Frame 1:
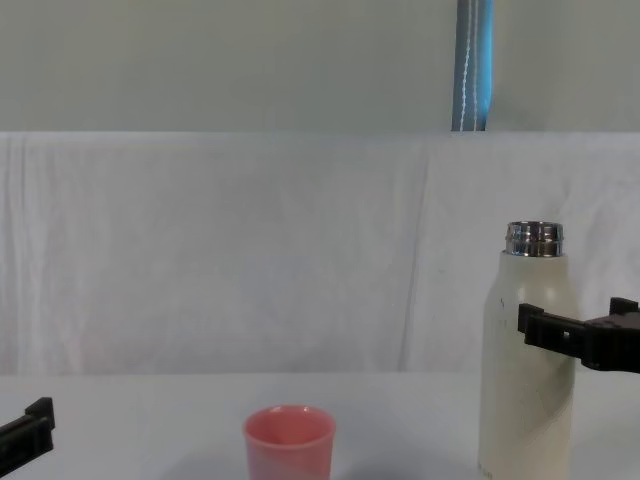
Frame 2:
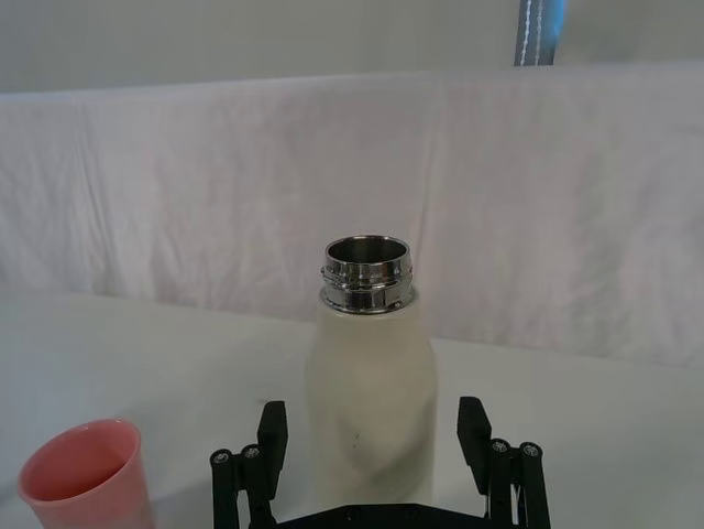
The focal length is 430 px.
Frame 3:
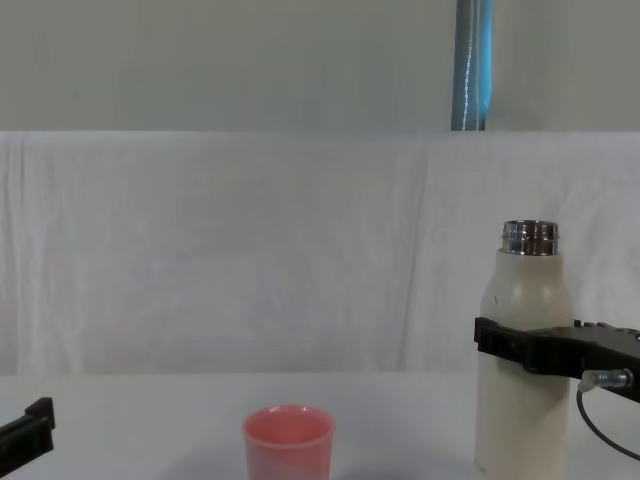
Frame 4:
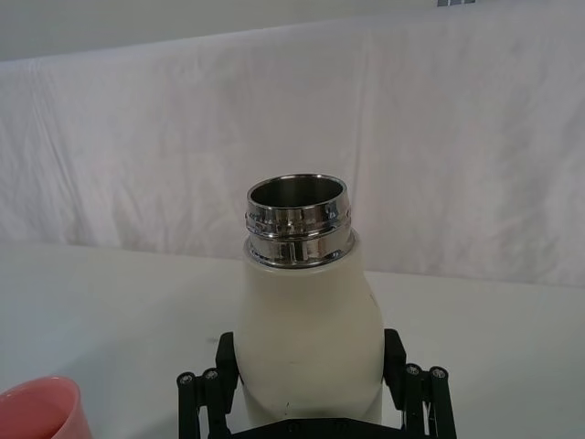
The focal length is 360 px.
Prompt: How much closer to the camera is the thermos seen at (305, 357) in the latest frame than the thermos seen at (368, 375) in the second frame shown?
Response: 4.5 cm

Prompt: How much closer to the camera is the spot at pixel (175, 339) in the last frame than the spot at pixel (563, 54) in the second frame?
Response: 24.9 cm

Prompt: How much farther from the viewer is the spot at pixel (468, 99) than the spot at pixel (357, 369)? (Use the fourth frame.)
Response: roughly 27.7 cm

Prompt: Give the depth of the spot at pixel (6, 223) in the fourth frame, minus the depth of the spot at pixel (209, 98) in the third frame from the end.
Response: 17.4 cm

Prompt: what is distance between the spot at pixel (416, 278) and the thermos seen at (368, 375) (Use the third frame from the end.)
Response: roughly 40.8 cm

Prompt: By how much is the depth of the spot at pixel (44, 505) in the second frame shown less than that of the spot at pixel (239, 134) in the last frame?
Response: 28.4 cm

